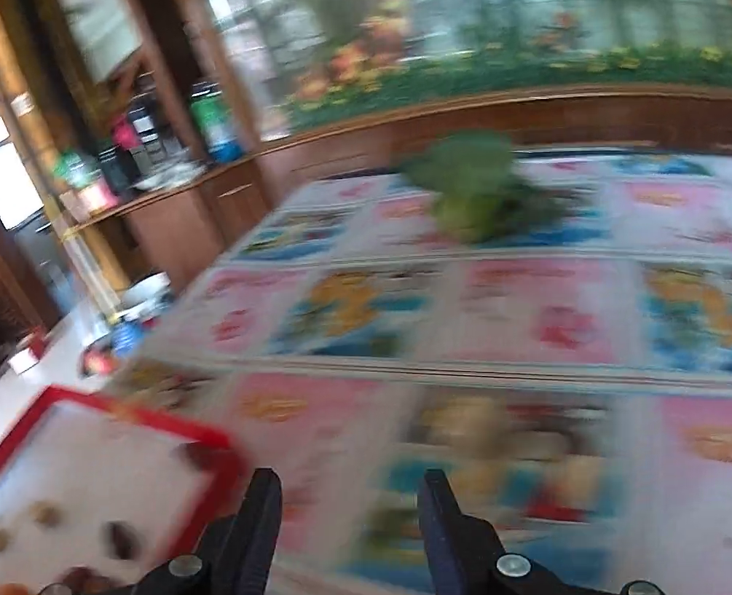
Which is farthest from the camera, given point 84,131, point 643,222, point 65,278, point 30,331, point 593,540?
point 65,278

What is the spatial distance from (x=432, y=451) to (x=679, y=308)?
204mm

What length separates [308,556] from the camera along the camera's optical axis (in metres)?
0.196

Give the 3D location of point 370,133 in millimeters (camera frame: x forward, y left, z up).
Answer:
(1272, -16, 488)

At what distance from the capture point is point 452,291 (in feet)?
1.160

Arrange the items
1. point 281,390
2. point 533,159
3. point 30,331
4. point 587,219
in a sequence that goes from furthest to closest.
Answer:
point 30,331, point 533,159, point 587,219, point 281,390

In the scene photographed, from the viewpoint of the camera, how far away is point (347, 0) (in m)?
1.118

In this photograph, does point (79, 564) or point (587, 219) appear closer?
point (79, 564)

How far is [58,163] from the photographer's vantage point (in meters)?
1.567

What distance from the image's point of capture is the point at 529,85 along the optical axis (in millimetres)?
1085

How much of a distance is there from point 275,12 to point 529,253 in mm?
1279

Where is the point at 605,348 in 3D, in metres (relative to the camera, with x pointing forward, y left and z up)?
(0.254, -0.151, -0.027)

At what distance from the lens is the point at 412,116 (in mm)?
1195

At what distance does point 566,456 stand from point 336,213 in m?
0.443

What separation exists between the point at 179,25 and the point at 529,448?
1776mm

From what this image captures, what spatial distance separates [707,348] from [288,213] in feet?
1.740

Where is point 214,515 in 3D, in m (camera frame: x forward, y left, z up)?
(0.224, 0.087, -0.123)

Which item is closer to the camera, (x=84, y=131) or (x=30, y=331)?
(x=84, y=131)

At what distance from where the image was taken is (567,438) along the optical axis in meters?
0.210

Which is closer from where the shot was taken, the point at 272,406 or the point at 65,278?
the point at 272,406

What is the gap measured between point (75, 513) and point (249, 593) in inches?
10.87

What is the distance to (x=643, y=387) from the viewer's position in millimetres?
219

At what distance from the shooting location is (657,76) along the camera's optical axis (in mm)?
921
